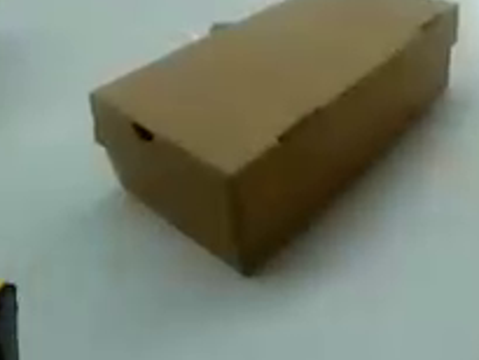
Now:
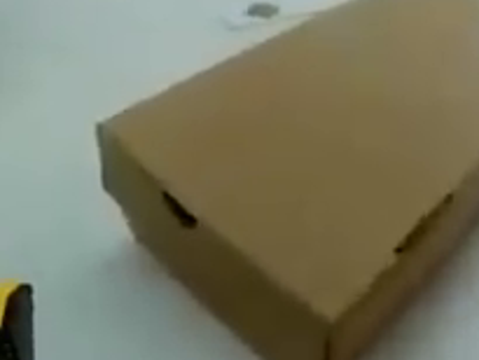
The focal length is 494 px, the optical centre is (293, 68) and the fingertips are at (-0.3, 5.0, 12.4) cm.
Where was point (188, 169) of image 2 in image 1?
[150, 107]
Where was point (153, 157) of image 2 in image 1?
[127, 103]
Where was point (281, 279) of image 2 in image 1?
[205, 158]
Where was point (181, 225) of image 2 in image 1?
[143, 142]
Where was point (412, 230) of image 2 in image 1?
[293, 125]
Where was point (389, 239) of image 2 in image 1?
[277, 130]
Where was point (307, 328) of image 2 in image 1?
[218, 189]
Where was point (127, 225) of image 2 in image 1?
[114, 173]
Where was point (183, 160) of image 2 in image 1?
[147, 103]
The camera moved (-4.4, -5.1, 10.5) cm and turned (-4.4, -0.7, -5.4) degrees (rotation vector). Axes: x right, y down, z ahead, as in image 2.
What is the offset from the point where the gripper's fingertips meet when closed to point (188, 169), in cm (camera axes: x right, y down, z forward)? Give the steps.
Same point in image 1: (150, 107)
Lens distortion: small
With the camera's turn undone = (150, 107) rotated by (4.4, 0.7, 5.4) degrees = (156, 56)
Shift in y = 56 - 169 = -113 px
Pixels from centre = 56 - 68 = -12 px
Depth = (focal length * move down - pixels from centre * move ahead) / shift = (494 * (-5.1) - (-12) * 10.5) / (-113) = (-2519.4 - (-126)) / (-113) = -2393.4 / (-113) = 21.2 cm
Right of the camera ≈ -4.7 cm
Down from the camera ≈ 4.4 cm
From the fingertips = (right, down, depth) - fingertips = (-4.7, 4.4, 21.2) - (-0.3, 5.0, 12.4) = (-4.4, -0.6, 8.8) cm
Between the fingers? no
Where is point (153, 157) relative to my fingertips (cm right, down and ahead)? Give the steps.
Same point in image 1: (127, 103)
Lens distortion: small
With the camera's turn undone = (127, 103) rotated by (4.4, 0.7, 5.4) degrees = (133, 50)
Shift in y = 50 - 157 = -107 px
Pixels from centre = 50 - 68 = -18 px
Depth = (focal length * move down - pixels from centre * move ahead) / shift = (494 * (-5.1) - (-18) * 10.5) / (-107) = (-2519.4 - (-189)) / (-107) = -2330.4 / (-107) = 21.8 cm
Right of the camera ≈ -6.5 cm
Down from the camera ≈ 4.1 cm
From the fingertips = (right, down, depth) - fingertips = (-6.5, 4.1, 21.8) - (-0.3, 5.0, 12.4) = (-6.2, -0.9, 9.4) cm
Between the fingers? no
